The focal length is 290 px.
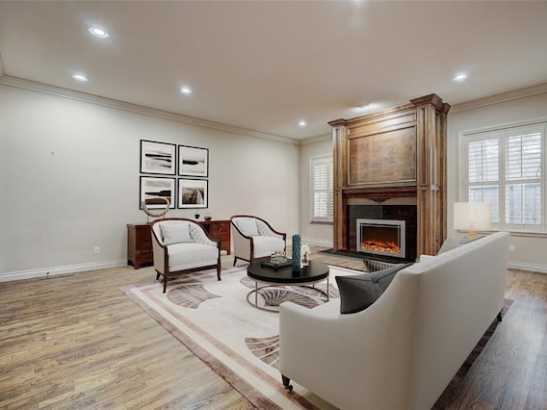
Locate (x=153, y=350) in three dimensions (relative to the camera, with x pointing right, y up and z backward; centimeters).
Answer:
(-94, -115, -233)

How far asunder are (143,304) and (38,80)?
372cm

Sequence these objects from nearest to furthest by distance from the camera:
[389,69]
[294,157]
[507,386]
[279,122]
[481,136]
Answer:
[507,386] → [389,69] → [481,136] → [279,122] → [294,157]

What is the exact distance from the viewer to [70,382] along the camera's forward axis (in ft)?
6.40

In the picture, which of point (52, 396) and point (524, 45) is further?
point (524, 45)

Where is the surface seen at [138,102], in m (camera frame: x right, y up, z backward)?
(-2.40, 1.83, -5.30)

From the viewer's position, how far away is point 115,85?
452 centimetres

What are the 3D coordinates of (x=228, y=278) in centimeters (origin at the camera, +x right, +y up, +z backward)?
(-66, -110, -435)

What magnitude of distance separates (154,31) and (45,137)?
2790 millimetres

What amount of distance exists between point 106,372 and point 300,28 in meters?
3.45

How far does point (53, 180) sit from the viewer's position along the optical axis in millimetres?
4655

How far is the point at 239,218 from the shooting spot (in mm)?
5400

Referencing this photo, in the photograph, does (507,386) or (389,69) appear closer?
(507,386)

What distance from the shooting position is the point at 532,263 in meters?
4.49

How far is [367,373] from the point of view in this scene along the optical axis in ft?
4.26

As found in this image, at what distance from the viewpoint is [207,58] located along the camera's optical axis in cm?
366

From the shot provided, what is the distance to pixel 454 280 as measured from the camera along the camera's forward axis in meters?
1.44

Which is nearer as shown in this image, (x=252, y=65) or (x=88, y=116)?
(x=252, y=65)

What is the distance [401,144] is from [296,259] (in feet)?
11.2

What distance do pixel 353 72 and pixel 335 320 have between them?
3.59 m

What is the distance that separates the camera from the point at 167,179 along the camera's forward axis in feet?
19.0

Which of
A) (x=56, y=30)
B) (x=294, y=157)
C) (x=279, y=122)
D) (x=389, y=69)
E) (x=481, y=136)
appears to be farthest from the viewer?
(x=294, y=157)

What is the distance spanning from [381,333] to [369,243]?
511 centimetres
